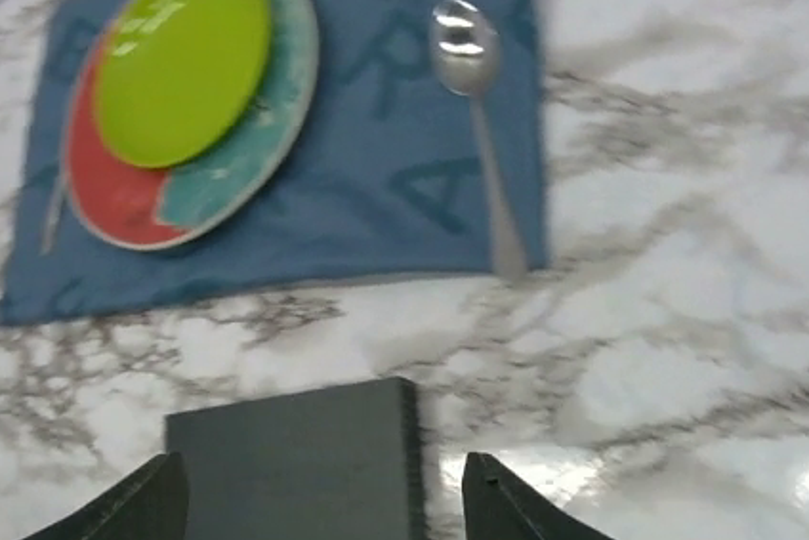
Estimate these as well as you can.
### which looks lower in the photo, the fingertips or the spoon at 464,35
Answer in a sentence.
The fingertips are lower in the photo.

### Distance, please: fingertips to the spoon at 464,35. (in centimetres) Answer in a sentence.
From the fingertips, the distance to the spoon at 464,35 comes to 34.9 centimetres.

